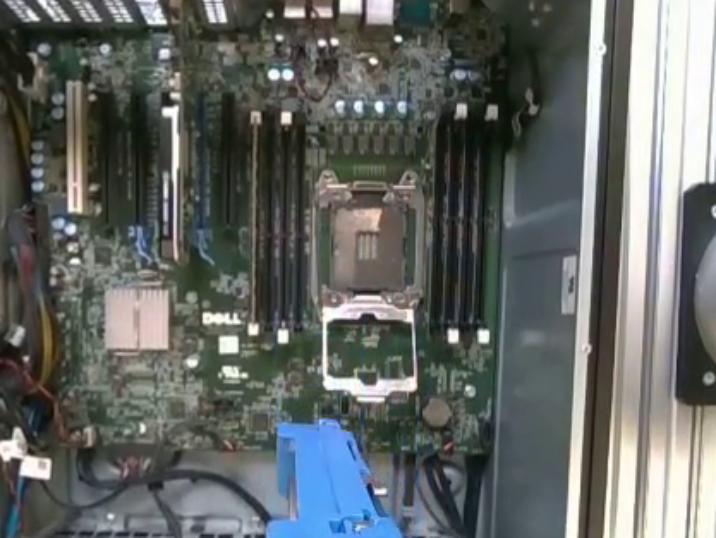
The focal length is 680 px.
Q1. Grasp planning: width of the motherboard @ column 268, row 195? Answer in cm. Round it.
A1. 31 cm

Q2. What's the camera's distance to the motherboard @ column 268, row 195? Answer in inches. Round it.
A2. 18 in

